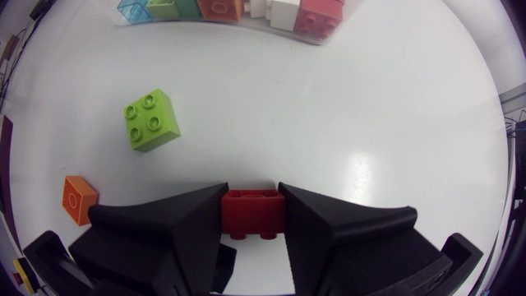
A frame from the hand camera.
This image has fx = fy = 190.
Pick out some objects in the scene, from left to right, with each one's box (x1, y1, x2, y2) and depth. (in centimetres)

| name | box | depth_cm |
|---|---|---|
| clear plastic container | [90, 0, 362, 44] | 11.0 |
| transparent blue toy brick | [118, 0, 153, 23] | 11.5 |
| lime green toy brick | [124, 89, 181, 152] | 10.2 |
| lime green toy brick | [145, 0, 179, 20] | 11.8 |
| orange toy brick | [196, 0, 243, 22] | 11.8 |
| white toy brick | [267, 0, 300, 31] | 11.0 |

